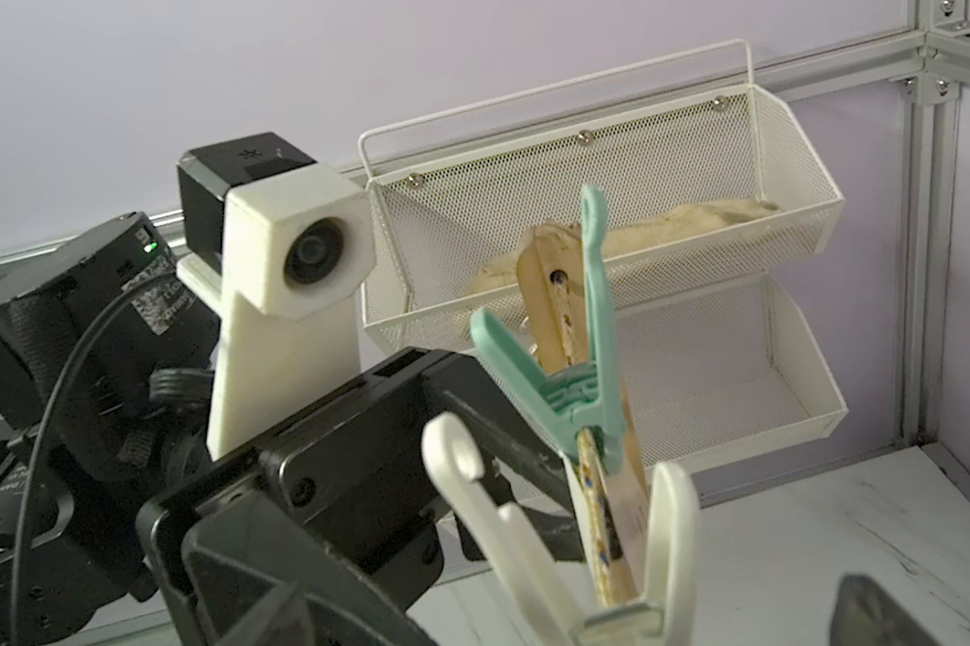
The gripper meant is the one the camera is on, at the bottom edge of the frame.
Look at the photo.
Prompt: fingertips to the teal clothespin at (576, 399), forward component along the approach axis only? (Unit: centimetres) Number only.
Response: 6.0

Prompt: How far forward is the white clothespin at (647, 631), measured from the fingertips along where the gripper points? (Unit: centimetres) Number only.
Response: 1.1

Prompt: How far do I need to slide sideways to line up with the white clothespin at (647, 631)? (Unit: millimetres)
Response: 14 to the right

